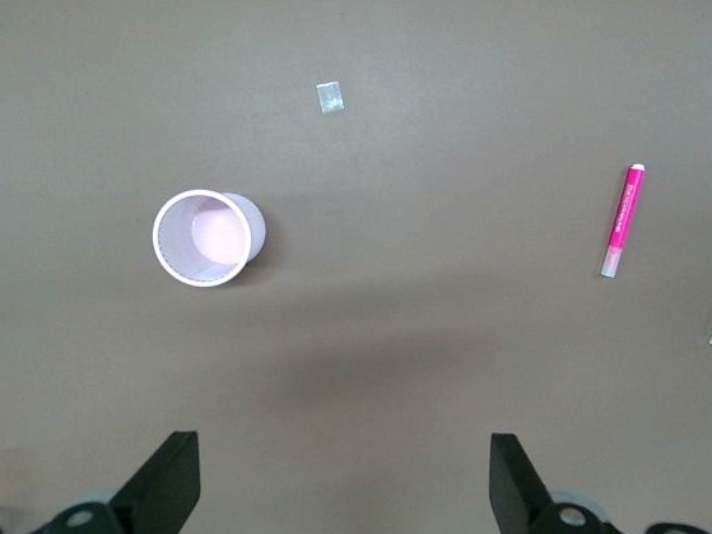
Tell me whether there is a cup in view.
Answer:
Yes, there is.
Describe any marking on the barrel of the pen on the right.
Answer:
Small white lettering runs along its barrel.
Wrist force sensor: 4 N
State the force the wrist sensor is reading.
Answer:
The wrist force sensor reads 4 N.
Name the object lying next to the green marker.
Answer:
The marker is pink, not green, and nothing lies right next to it.
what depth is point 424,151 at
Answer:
approximately 540 mm
